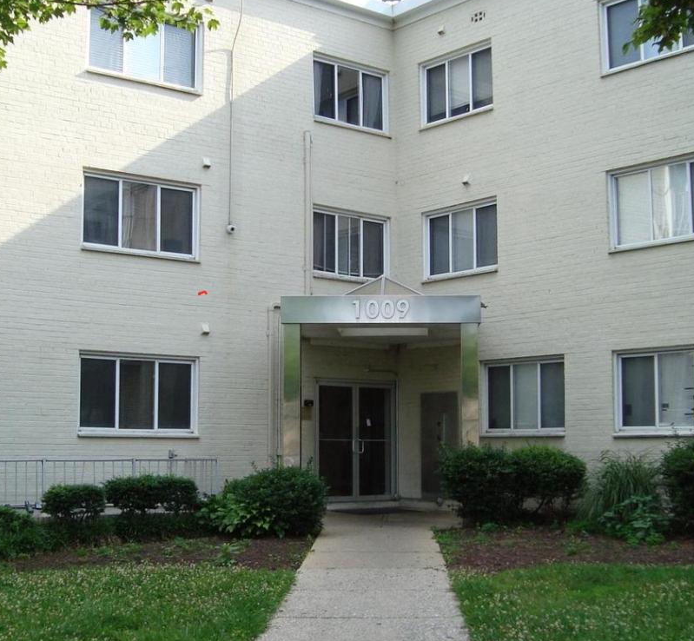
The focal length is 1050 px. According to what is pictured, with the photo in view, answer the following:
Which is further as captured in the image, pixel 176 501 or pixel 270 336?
pixel 270 336

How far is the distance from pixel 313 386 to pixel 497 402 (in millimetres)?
3263

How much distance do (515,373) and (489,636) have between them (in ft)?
33.2

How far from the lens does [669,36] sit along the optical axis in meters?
8.80

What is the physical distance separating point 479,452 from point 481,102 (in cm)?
697

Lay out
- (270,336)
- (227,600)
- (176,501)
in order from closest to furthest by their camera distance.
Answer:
1. (227,600)
2. (176,501)
3. (270,336)

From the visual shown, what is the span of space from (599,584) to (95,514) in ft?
24.4

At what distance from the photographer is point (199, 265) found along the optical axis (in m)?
17.4

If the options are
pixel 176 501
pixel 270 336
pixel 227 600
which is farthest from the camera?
pixel 270 336

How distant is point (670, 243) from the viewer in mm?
15739

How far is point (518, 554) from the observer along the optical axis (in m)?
12.3

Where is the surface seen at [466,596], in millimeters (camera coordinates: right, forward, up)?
(1118, 9762, -2573)

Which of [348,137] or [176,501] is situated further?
[348,137]

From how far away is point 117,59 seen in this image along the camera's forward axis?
17216 millimetres

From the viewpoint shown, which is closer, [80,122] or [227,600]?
[227,600]

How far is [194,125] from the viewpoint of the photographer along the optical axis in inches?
698

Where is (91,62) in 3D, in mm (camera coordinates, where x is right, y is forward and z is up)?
(-4053, 16959, 4103)

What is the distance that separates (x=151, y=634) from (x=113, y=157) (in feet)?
34.1

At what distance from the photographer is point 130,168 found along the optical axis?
1700cm

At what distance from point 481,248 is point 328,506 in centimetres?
529

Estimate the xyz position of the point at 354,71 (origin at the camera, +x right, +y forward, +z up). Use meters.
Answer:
(0.15, 20.01, 4.70)

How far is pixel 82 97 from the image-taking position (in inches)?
658

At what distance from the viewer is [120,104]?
1706 centimetres
